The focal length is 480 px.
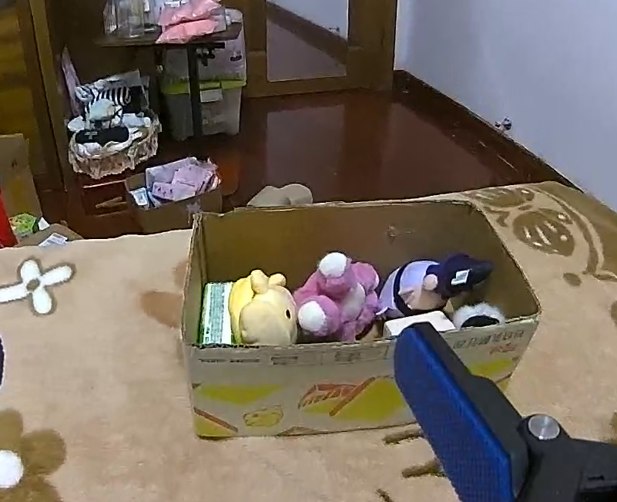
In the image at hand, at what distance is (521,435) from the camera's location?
77mm

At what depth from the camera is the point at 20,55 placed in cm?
110.8

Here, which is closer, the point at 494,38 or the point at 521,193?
the point at 521,193

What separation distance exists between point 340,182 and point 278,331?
1.284 metres

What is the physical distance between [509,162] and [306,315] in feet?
5.256

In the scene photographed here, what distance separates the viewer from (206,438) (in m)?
0.337

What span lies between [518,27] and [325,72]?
1007 millimetres

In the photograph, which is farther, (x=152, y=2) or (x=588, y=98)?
(x=588, y=98)

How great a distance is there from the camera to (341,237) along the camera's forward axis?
412 mm

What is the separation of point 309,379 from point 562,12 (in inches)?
60.24

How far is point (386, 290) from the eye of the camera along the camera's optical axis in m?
0.415

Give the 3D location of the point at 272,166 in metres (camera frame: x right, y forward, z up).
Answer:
(-0.122, 1.617, 0.288)

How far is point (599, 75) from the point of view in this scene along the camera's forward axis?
120.7cm

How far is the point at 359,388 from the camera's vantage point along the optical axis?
1.028ft

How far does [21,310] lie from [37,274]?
56 mm

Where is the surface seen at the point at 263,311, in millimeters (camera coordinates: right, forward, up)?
(-30, 318, -40)

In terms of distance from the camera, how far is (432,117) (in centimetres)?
208.5

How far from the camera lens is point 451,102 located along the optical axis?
1947 mm

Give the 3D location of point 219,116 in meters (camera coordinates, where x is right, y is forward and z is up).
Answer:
(-0.313, 1.647, 0.486)

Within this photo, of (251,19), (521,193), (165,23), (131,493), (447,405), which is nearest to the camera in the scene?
(447,405)

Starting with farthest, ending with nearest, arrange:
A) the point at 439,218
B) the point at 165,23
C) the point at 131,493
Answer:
the point at 165,23
the point at 439,218
the point at 131,493

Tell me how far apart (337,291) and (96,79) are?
1.417 meters
